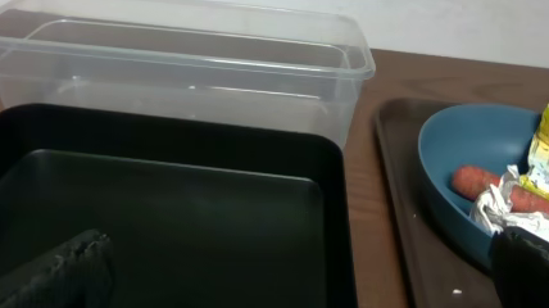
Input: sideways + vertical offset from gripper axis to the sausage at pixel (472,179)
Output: 141 mm to the right, 132 mm down.
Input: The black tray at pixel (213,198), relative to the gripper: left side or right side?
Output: Left.
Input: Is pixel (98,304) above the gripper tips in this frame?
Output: Nope.
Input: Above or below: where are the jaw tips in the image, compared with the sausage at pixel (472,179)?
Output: Below.
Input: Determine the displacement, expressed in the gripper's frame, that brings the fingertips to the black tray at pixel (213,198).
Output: 67 mm to the left, 136 mm down, 187 mm forward.
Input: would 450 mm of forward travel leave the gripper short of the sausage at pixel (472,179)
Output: Nope.
